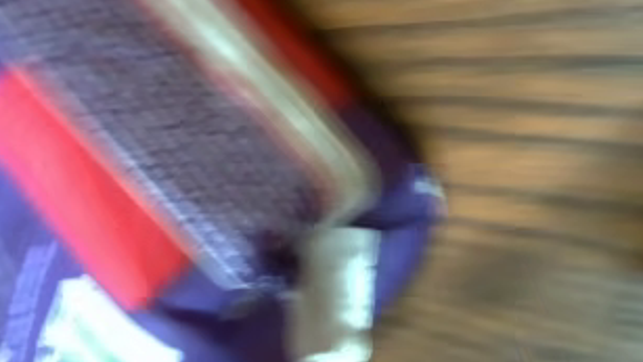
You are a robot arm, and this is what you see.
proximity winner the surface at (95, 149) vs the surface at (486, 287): the surface at (95, 149)
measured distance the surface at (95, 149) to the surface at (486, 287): 7.3 cm
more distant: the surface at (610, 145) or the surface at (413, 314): the surface at (413, 314)
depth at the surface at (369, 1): 12.0 cm
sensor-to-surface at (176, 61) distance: 10.2 cm
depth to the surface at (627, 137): 9.9 cm
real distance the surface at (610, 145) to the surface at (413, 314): 5.7 cm
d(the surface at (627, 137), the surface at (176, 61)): 6.8 cm
